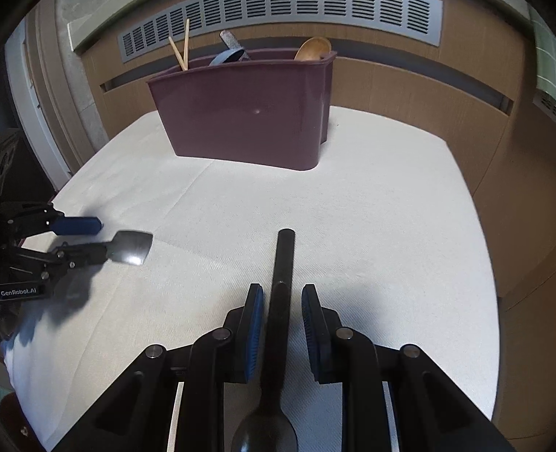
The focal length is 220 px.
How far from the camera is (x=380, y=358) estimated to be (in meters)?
0.065

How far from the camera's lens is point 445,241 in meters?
0.146

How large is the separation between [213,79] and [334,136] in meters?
0.154

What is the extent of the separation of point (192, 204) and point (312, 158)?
11.7 cm

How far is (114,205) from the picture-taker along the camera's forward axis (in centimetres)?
20.2

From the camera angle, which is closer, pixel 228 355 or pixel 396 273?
pixel 228 355

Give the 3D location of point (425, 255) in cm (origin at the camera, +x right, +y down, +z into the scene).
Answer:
(10.9, 2.1, 14.0)

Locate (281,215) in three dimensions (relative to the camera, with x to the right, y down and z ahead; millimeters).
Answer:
(3, -8, 173)

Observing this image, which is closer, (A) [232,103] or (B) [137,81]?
(A) [232,103]

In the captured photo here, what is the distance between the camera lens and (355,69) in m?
0.249

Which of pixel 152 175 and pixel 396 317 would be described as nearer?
pixel 396 317

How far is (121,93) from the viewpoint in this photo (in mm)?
382

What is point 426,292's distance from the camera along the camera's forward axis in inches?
4.81

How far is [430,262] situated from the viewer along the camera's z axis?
5.34 inches

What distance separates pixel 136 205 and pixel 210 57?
0.630 ft

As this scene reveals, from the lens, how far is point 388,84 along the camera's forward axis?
0.245m

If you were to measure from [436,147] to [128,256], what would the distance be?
1.241 feet
